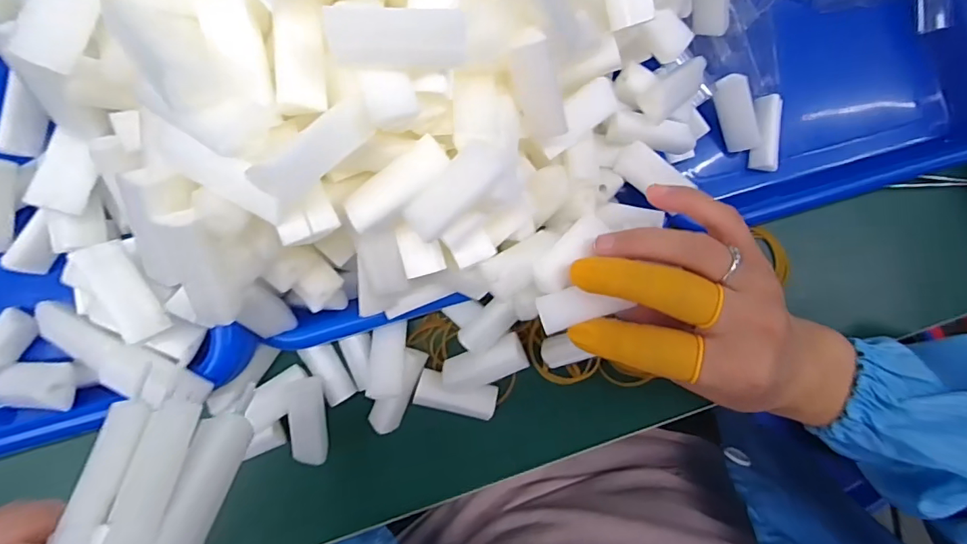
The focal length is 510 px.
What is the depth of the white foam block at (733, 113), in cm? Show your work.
Edge pixels: (726, 75), (745, 151)
Actual size ≈ 4.8 cm
Size in the image = √((745 − 726)² + (151 − 75)²) = 78 px
Depth = focal length × actual size ÷ size in the image = 510 × 4.8 ÷ 78 = 31.4 cm
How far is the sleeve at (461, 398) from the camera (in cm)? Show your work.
Edge pixels: (417, 385), (496, 405)
Actual size ≈ 4.7 cm
Size in the image = √((496 − 417)² + (405 − 385)²) = 81 px
Depth = focal length × actual size ÷ size in the image = 510 × 4.7 ÷ 81 = 29.6 cm
